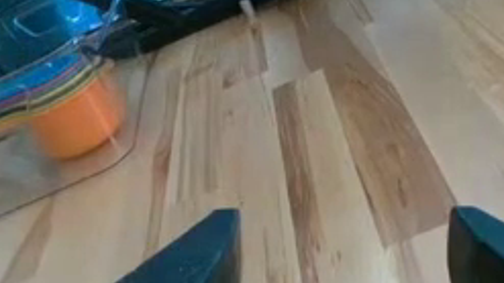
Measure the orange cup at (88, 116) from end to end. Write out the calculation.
Actual size: about 8.0 cm
Edge pixels: (43, 148), (122, 93)
Size in the image = sqrt((122 - 43)^2 + (148 - 93)^2) = 96 px
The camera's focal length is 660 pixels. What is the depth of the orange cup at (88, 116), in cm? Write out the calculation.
Depth = focal length * actual size / size in the image = 660 * 8.0 / 96 = 55.0 cm
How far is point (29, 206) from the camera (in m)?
0.538
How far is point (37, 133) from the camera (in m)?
0.507
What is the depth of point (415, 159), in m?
0.385
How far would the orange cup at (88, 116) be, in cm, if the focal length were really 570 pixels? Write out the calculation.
Depth = focal length * actual size / size in the image = 570 * 8.0 / 96 = 47.5 cm
